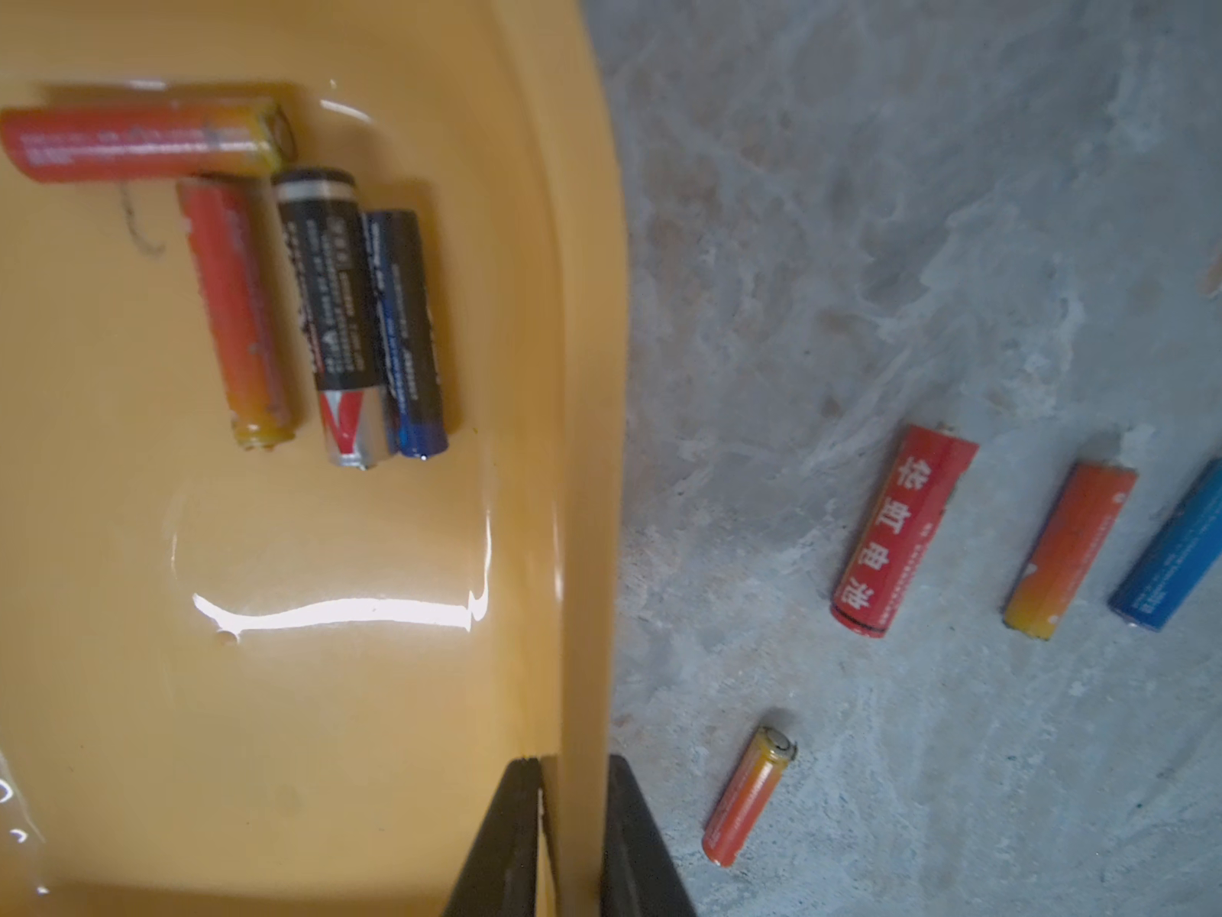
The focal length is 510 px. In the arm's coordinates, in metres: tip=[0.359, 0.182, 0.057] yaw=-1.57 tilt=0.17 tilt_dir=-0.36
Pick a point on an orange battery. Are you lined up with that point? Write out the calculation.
Orange battery: pixel (1100, 485)
Where the gripper would land: (558, 637)
Gap right in the image ≈ 0.131 m
Gap up in the image ≈ 0.041 m
Image right, in the arm's axes = (cos(yaw), sin(yaw)) = (cos(-1.57), sin(-1.57)) = (0.001, -1.000)
Image up, in the arm's axes = (-sin(yaw), cos(yaw)) = (1.000, 0.001)
Move = gap right * image right + gap up * image up = 0.131 * (0.001, -1.000) + 0.041 * (1.000, 0.001) = (0.041, -0.131) m
Target = tip + move = (0.359, 0.182) + (0.041, -0.131) = (0.400, 0.051) m
Length of the move = sqrt(0.041^2 + (-0.131)^2) = 0.137 m
Lined up (within 0.02 m)? 0.137 >= 0.02, so no
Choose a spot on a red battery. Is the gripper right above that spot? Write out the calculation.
Red battery: pixel (936, 456)
Where the gripper would land: (558, 637)
Gap right in the image ≈ 0.084 m
Gap up in the image ≈ 0.049 m
Image right, in the arm's axes = (cos(yaw), sin(yaw)) = (cos(-1.57), sin(-1.57)) = (0.001, -1.000)
Image up, in the arm's axes = (-sin(yaw), cos(yaw)) = (1.000, 0.001)
Move = gap right * image right + gap up * image up = 0.084 * (0.001, -1.000) + 0.049 * (1.000, 0.001) = (0.049, -0.084) m
Target = tip + move = (0.359, 0.182) + (0.049, -0.084) = (0.408, 0.098) m
Length of the move = sqrt(0.049^2 + (-0.084)^2) = 0.097 m
Lined up (within 0.02 m)? 0.097 >= 0.02, so no
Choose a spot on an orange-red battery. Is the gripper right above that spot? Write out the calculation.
Orange-red battery: pixel (214, 199)
Where the gripper would land: (558, 637)
Gap right in the image ≈ -0.064 m
Gap up in the image ≈ 0.095 m
Image right, in the arm's axes = (cos(yaw), sin(yaw)) = (cos(-1.57), sin(-1.57)) = (0.001, -1.000)
Image up, in the arm's axes = (-sin(yaw), cos(yaw)) = (1.000, 0.001)
Move = gap right * image right + gap up * image up = -0.064 * (0.001, -1.000) + 0.095 * (1.000, 0.001) = (0.095, 0.064) m
Target = tip + move = (0.359, 0.182) + (0.095, 0.064) = (0.454, 0.246) m
Length of the move = sqrt(0.095^2 + 0.064^2) = 0.115 m
Lined up (within 0.02 m)? 0.115 >= 0.02, so no
